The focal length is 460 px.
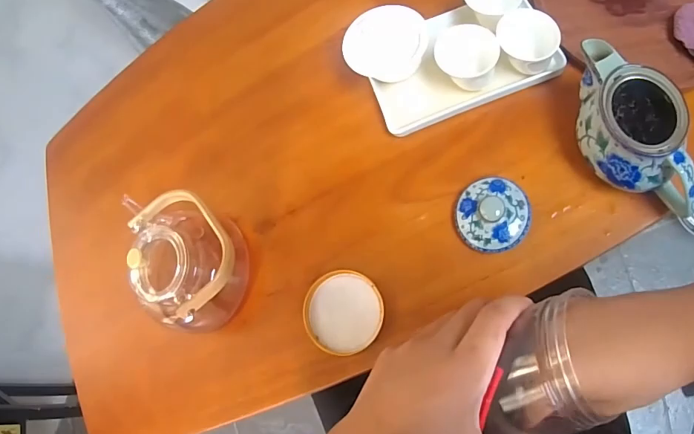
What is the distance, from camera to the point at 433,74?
0.46 metres

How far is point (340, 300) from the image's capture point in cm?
45.0

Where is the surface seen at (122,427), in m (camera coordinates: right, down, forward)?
(-0.307, 0.286, 0.524)

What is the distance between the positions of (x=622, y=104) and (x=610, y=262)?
2.641ft

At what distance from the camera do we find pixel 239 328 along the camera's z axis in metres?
0.50

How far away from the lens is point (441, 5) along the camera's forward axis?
1.612ft

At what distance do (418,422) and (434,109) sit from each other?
0.32 metres

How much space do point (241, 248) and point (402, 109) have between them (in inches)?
8.80

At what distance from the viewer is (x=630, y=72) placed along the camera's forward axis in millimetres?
325

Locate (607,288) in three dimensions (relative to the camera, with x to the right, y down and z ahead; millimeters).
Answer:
(656, 170, 1000)

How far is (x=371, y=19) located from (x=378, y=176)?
16.7 cm

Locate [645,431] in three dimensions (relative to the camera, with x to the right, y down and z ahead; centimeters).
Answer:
(77.5, 53.1, 88.8)

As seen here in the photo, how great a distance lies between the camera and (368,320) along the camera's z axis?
43.7 cm

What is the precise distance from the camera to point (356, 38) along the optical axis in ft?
1.50

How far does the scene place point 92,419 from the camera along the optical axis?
54.6 centimetres

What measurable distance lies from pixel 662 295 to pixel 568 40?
0.33 m

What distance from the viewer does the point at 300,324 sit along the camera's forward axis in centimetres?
47.1
